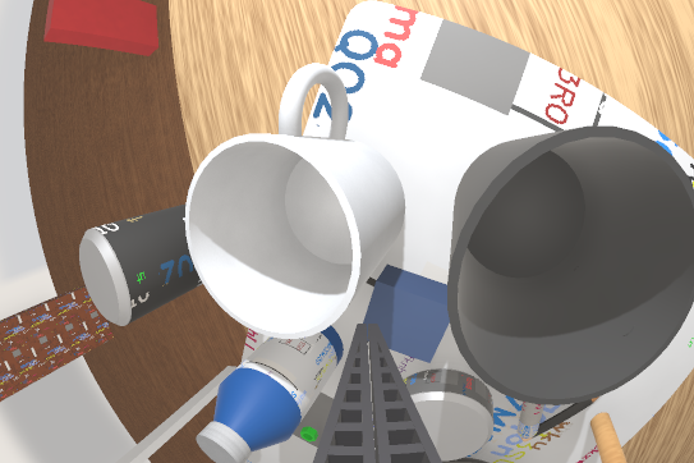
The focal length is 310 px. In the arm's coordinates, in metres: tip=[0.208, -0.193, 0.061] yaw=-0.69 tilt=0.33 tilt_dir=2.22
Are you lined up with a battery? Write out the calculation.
Battery: pixel (529, 420)
Spot straight below the gripper: (404, 258)
Error right in the image ≈ 0.114 m
Error up in the image ≈ -0.121 m
Image right, in the arm's axes = (cos(yaw), sin(yaw)) = (cos(-0.69), sin(-0.69)) = (0.771, -0.637)
Image up, in the arm's axes = (-sin(yaw), cos(yaw)) = (0.637, 0.771)
Move = error right × image right + error up × image up = 0.114 × (0.771, -0.637) + (-0.121) × (0.637, 0.771) = (0.011, -0.166) m
New position = tip + move = (0.208, -0.193) + (0.011, -0.166) = (0.219, -0.359) m
Distance to move = √(0.011² + (-0.166)²) = 0.166 m
Lined up (within 0.02 m)? 0.166 ≥ 0.02, so no
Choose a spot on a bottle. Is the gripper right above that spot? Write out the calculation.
Bottle: pixel (269, 395)
Spot straight below the gripper: (404, 258)
Error right in the image ≈ -0.056 m
Error up in the image ≈ -0.062 m
Image right, in the arm's axes = (cos(yaw), sin(yaw)) = (cos(-0.69), sin(-0.69)) = (0.771, -0.637)
Image up, in the arm's axes = (-sin(yaw), cos(yaw)) = (0.637, 0.771)
Move = error right × image right + error up × image up = -0.056 × (0.771, -0.637) + (-0.062) × (0.637, 0.771) = (-0.083, -0.012) m
New position = tip + move = (0.208, -0.193) + (-0.083, -0.012) = (0.125, -0.205) m
Distance to move = √((-0.083)² + (-0.012)²) = 0.084 m
Lined up (within 0.02 m)? 0.084 ≥ 0.02, so no
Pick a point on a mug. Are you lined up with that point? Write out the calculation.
Mug: pixel (293, 218)
Spot straight below the gripper: (404, 258)
Error right in the image ≈ -0.081 m
Error up in the image ≈ 0.023 m
Image right, in the arm's axes = (cos(yaw), sin(yaw)) = (cos(-0.69), sin(-0.69)) = (0.771, -0.637)
Image up, in the arm's axes = (-sin(yaw), cos(yaw)) = (0.637, 0.771)
Move = error right × image right + error up × image up = -0.081 × (0.771, -0.637) + 0.023 × (0.637, 0.771) = (-0.048, 0.069) m
New position = tip + move = (0.208, -0.193) + (-0.048, 0.069) = (0.160, -0.124) m
Distance to move = √((-0.048)² + 0.069²) = 0.084 m
Lined up (within 0.02 m)? 0.084 ≥ 0.02, so no
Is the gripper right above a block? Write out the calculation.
Block: pixel (409, 312)
Spot straight below the gripper: (404, 258)
Error right in the image ≈ 0.010 m
Error up in the image ≈ -0.024 m
Image right, in the arm's axes = (cos(yaw), sin(yaw)) = (cos(-0.69), sin(-0.69)) = (0.771, -0.637)
Image up, in the arm's axes = (-sin(yaw), cos(yaw)) = (0.637, 0.771)
Move = error right × image right + error up × image up = 0.010 × (0.771, -0.637) + (-0.024) × (0.637, 0.771) = (-0.008, -0.025) m
New position = tip + move = (0.208, -0.193) + (-0.008, -0.025) = (0.200, -0.218) m
Distance to move = √((-0.008)² + (-0.025)²) = 0.026 m
Lined up (within 0.02 m)? 0.026 ≥ 0.02, so no
